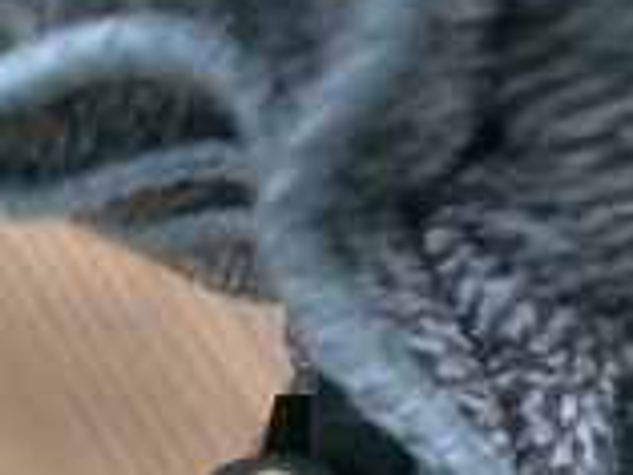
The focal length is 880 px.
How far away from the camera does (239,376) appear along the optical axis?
0.651 ft

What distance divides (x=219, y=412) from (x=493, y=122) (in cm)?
13.2

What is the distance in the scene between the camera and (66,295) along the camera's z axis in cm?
22.0

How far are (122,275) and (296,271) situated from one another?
6.06 inches

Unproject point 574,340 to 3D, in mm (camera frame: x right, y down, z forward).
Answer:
(23, 9, 75)

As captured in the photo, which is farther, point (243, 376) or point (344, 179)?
point (243, 376)

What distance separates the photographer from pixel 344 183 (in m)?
0.074

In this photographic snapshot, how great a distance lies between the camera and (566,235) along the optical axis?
75 mm

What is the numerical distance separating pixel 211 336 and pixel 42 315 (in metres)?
0.043

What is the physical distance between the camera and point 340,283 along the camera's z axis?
75mm

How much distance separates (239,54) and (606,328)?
0.040m

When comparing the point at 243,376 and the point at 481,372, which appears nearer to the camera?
the point at 481,372

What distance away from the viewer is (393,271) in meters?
0.076

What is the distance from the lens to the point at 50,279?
0.736 ft

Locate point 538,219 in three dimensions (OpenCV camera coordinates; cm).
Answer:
(1.9, -0.2, 7.5)

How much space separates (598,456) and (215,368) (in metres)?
0.138

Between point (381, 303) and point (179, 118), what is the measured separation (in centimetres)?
2.6

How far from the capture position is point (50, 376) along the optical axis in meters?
0.205

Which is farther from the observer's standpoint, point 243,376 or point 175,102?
point 243,376

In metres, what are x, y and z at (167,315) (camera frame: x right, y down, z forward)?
(-0.035, 0.019, 0.212)

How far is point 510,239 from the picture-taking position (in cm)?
7.6
